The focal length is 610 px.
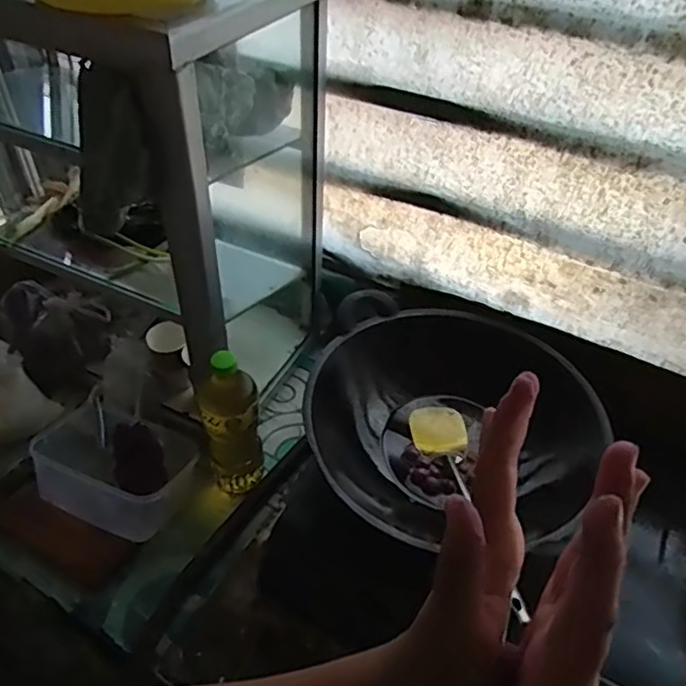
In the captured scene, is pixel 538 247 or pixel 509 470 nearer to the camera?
pixel 509 470

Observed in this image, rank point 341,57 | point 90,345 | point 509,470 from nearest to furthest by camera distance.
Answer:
1. point 509,470
2. point 341,57
3. point 90,345

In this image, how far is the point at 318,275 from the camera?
99.1 centimetres

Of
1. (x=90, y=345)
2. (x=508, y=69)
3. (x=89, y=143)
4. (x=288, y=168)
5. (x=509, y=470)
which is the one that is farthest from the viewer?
(x=90, y=345)

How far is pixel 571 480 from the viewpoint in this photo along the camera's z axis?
2.157 feet

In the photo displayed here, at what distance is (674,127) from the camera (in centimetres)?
63.5

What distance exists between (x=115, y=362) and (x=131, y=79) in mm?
465

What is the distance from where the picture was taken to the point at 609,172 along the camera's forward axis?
0.697 m

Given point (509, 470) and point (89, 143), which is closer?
point (509, 470)

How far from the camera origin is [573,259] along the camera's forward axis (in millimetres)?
787

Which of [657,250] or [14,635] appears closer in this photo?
[657,250]

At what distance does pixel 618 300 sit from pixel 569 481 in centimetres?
26.8

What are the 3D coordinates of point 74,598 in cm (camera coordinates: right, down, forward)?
(-33.2, 31.5, 75.4)

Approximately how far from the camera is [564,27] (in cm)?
63.1

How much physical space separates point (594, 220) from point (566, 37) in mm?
211

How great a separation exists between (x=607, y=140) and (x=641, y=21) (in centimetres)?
12.3

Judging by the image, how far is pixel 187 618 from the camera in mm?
743

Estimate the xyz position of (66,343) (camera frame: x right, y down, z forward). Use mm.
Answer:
(-445, 0, 970)

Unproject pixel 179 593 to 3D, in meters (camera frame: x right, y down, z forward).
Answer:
(-0.199, 0.304, 0.747)

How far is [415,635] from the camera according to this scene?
286 millimetres

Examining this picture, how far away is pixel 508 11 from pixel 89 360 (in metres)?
0.793

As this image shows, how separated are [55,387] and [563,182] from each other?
818mm

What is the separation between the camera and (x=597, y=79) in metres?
0.645
